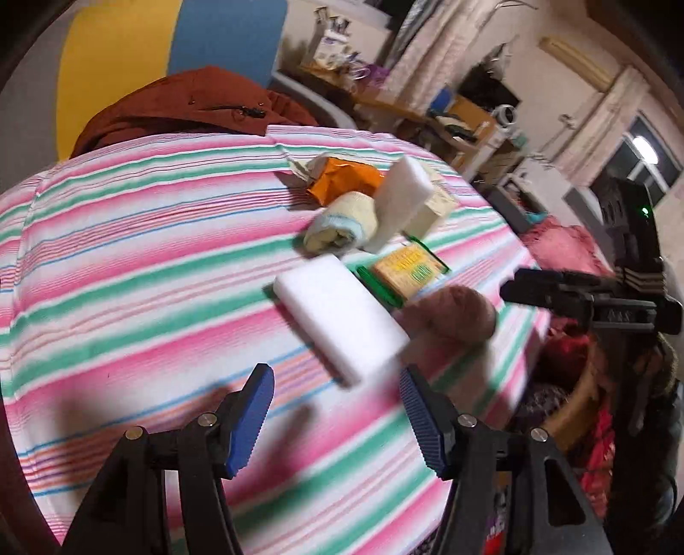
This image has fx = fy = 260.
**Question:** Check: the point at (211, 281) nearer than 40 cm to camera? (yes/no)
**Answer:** yes

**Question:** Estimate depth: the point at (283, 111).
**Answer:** 42.2 cm

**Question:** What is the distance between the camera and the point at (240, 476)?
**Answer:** 11.7 cm

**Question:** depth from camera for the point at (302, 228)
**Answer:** 25.1 cm

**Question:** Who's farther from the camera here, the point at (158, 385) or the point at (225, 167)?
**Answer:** the point at (225, 167)

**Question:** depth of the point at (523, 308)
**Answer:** 35.0 cm

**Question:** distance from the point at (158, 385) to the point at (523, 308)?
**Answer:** 47.1 cm

